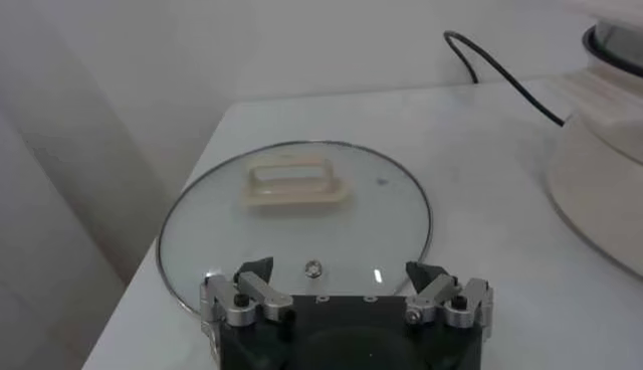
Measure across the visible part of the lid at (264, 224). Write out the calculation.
Actual size: about 27.7 cm
Edges: (160, 234), (429, 210)
Size in pixels = sqrt((429 - 160)^2 + (234 - 210)^2) = 270 px
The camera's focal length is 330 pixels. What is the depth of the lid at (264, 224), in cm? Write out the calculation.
Distance from the camera = focal length * actual size / size in pixels = 330 * 27.7 / 270 = 33.9 cm
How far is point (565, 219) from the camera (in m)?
0.312
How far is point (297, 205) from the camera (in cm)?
35.4
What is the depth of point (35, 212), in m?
0.506
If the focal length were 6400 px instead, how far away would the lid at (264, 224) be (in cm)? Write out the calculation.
Distance from the camera = focal length * actual size / size in pixels = 6400 * 27.7 / 270 = 656.6 cm
